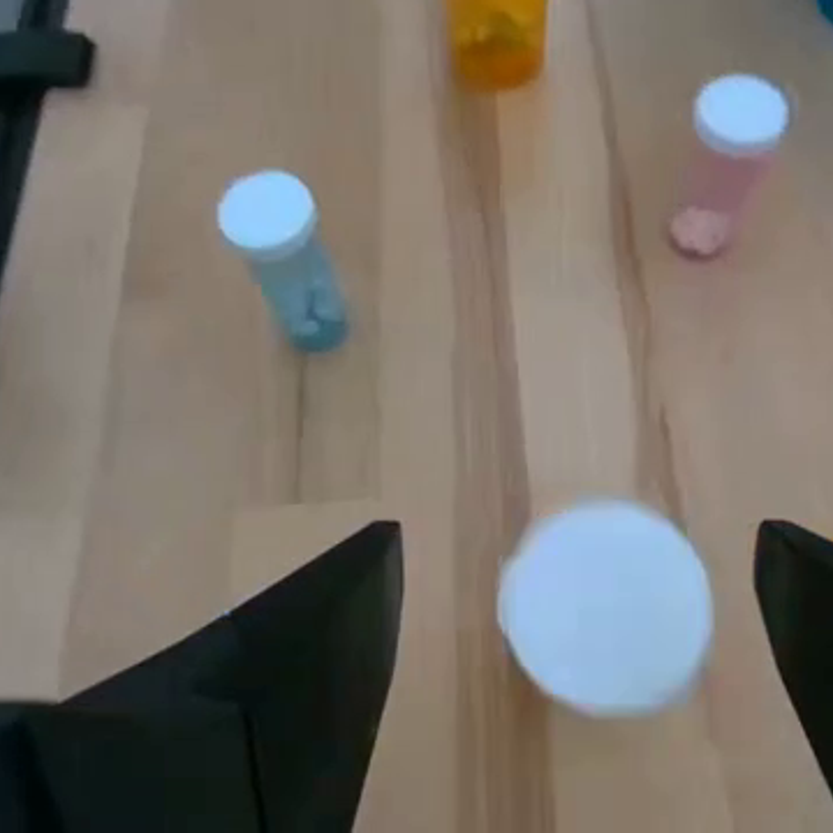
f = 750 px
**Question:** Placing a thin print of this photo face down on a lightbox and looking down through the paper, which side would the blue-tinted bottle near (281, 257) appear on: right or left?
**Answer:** right

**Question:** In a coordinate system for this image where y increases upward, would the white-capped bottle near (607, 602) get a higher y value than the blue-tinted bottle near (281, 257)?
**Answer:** no

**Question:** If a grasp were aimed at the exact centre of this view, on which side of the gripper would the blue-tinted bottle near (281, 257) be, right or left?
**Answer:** left

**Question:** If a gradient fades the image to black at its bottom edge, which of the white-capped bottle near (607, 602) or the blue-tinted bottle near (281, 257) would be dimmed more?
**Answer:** the white-capped bottle

